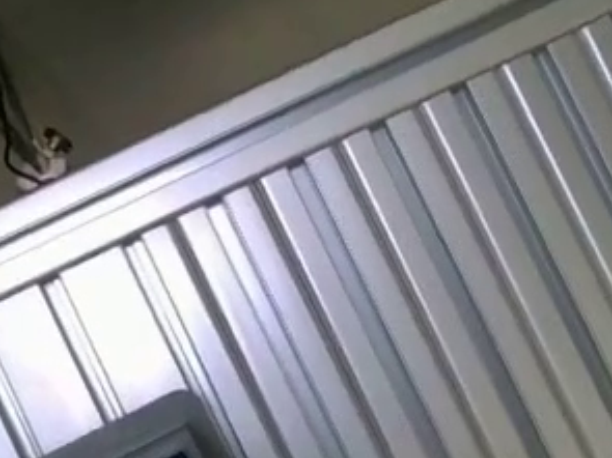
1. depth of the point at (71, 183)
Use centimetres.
Approx. 35.1 centimetres
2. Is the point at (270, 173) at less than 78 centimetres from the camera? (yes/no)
Yes
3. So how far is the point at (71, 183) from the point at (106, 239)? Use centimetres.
Approx. 2.9 centimetres
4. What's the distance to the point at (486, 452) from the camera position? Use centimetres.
Approx. 36.4 centimetres
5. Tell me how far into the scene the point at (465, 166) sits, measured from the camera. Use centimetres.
Approx. 38.3 centimetres
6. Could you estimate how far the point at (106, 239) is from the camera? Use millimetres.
Approx. 349 millimetres
